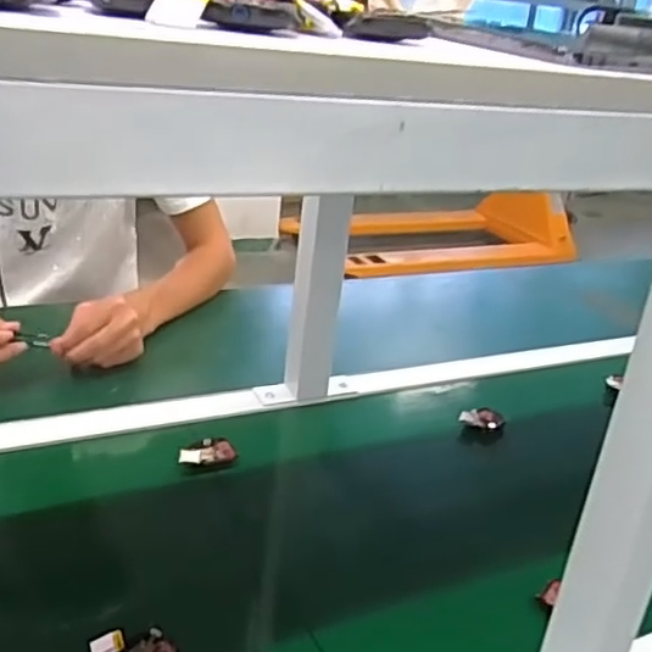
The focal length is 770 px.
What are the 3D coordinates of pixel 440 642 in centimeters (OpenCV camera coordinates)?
(10.5, 28.9, 70.8)

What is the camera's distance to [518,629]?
2.203ft

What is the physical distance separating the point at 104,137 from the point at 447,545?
57.2 centimetres

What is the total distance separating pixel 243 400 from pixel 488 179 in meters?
0.534

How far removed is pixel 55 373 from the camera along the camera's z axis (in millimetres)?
876

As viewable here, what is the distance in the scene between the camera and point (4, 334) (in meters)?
0.785

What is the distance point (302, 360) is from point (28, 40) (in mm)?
607

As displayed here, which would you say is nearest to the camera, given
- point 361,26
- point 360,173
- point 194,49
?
point 194,49

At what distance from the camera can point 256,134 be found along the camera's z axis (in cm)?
28.0

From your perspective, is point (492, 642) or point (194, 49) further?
point (492, 642)

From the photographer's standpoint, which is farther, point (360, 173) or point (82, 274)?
point (82, 274)

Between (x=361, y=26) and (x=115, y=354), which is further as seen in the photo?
(x=115, y=354)

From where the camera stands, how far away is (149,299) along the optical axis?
92.2cm

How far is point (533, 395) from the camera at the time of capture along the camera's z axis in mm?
849

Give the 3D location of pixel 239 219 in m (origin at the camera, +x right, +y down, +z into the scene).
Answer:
(-0.309, -0.380, 2.751)

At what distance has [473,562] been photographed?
0.712 m

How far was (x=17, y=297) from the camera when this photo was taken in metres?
1.042

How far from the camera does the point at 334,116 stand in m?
0.299

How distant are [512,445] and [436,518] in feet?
0.393

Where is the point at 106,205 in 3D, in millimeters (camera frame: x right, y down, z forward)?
(-286, -158, 1005)

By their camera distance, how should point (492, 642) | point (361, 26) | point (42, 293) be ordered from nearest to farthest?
point (361, 26) → point (492, 642) → point (42, 293)

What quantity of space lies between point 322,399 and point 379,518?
153 millimetres

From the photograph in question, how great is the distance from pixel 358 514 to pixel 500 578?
0.164 metres
